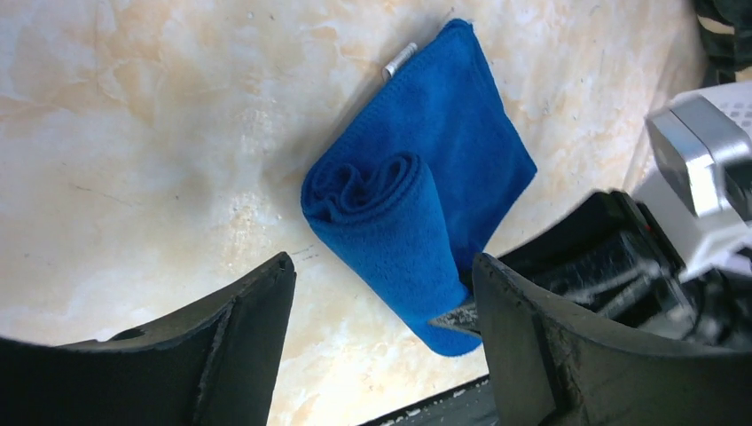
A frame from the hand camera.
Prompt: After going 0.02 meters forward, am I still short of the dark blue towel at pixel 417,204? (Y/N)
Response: Y

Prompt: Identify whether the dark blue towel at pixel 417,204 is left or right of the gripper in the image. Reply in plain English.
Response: The dark blue towel at pixel 417,204 lies to the gripper's right.

